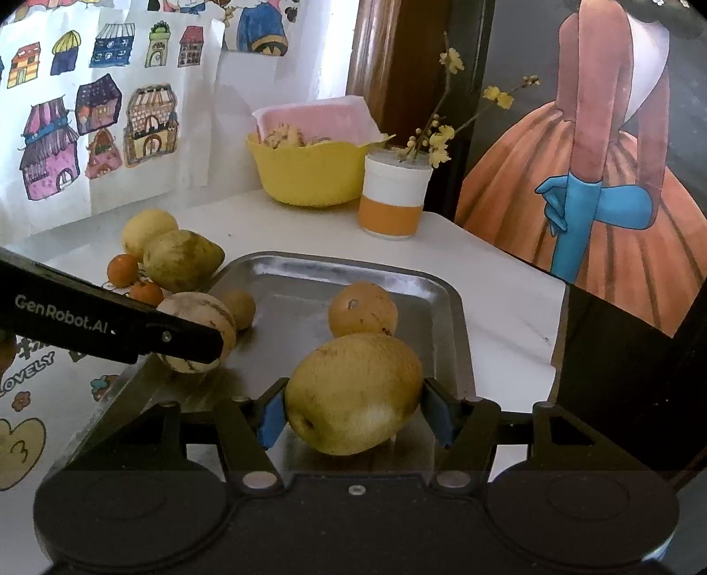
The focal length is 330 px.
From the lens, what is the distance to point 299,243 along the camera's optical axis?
0.358 metres

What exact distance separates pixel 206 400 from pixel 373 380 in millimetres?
113

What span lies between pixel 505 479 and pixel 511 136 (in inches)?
26.47

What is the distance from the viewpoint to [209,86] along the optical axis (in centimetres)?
34.7

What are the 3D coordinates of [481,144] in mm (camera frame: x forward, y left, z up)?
(588, -256, 329)

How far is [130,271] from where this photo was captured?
243 millimetres

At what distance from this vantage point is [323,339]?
230 millimetres

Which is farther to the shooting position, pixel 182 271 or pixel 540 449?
pixel 182 271

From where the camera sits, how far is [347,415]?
110 mm

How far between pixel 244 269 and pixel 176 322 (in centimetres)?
18.1

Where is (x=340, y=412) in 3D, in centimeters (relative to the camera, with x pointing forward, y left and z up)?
(11.0, 0.5, -3.7)

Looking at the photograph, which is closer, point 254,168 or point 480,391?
point 480,391

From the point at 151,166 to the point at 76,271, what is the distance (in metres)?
0.165

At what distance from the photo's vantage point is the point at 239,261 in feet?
0.942

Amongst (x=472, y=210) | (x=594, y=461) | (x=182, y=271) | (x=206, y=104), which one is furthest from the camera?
(x=472, y=210)

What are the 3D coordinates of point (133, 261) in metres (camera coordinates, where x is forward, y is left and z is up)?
(0.248, 0.202, 0.039)

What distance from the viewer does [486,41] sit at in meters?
0.470

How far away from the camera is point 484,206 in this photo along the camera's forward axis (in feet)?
2.119

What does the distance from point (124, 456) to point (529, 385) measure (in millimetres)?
234

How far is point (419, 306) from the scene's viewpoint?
27.2cm

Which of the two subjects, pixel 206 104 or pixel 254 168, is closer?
pixel 206 104

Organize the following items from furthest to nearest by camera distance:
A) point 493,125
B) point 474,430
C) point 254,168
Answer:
point 493,125 → point 254,168 → point 474,430
